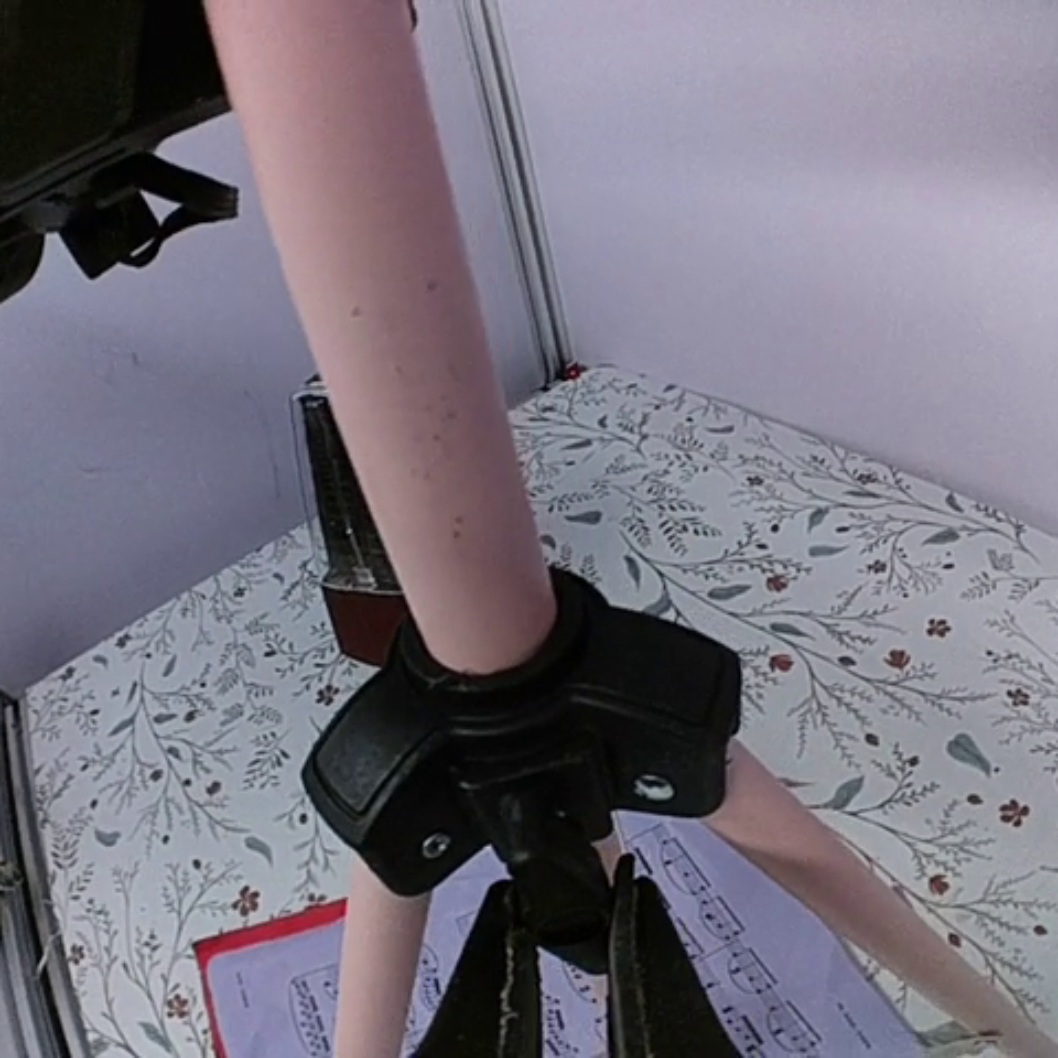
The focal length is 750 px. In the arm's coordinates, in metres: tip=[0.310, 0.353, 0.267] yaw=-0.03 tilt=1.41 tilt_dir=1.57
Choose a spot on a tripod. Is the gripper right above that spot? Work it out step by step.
Tripod: at (327, 89)
Spot straight below the gripper: (573, 909)
Gap right in the image ≈ -0.001 m
Gap up in the image ≈ 0.019 m
Image right, in the arm's axes = (cos(yaw), sin(yaw)) = (cos(-0.03), sin(-0.03)) = (1.000, -0.030)
Image up, in the arm's axes = (-sin(yaw), cos(yaw)) = (0.030, 1.000)
Move = gap right × image right + gap up × image up = -0.001 × (1.000, -0.030) + 0.019 × (0.030, 1.000) = (0.000, 0.019) m
Target = tip + move = (0.310, 0.353) + (0.000, 0.019) = (0.310, 0.372) m
Distance to move = √(0.000² + 0.019²) = 0.019 m
Lined up (within 0.02 m)? 0.019 < 0.02, so yes
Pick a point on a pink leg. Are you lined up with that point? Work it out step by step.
Pink leg: at (763, 821)
Spot straight below the gripper: (573, 909)
Gap right in the image ≈ 0.029 m
Gap up in the image ≈ 0.016 m
Image right, in the arm's axes = (cos(yaw), sin(yaw)) = (cos(-0.03), sin(-0.03)) = (1.000, -0.030)
Image up, in the arm's axes = (-sin(yaw), cos(yaw)) = (0.030, 1.000)
Move = gap right × image right + gap up × image up = 0.029 × (1.000, -0.030) + 0.016 × (0.030, 1.000) = (0.029, 0.015) m
Target = tip + move = (0.310, 0.353) + (0.029, 0.015) = (0.339, 0.368) m
Distance to move = √(0.029² + 0.015²) = 0.033 m
Lined up (within 0.02 m)? 0.033 ≥ 0.02, so no
